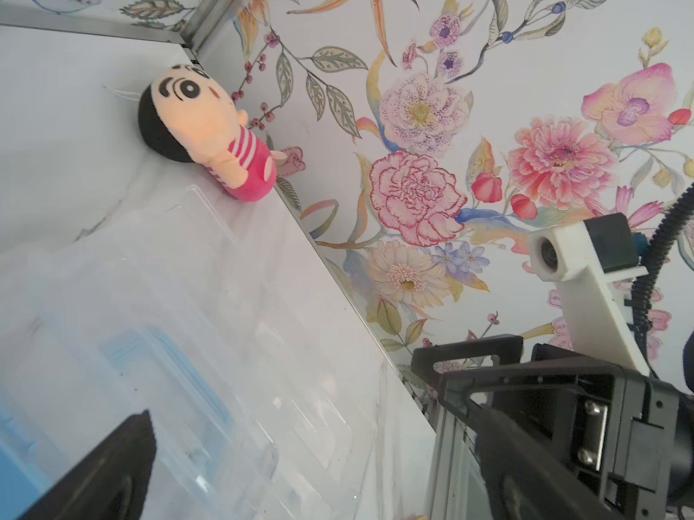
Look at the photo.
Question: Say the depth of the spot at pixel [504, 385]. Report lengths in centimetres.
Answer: approx. 19.9 centimetres

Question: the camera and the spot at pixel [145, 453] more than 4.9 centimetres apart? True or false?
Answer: true

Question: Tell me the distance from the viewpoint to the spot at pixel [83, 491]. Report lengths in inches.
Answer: approx. 2.7 inches

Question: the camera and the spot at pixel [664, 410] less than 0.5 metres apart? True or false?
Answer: true

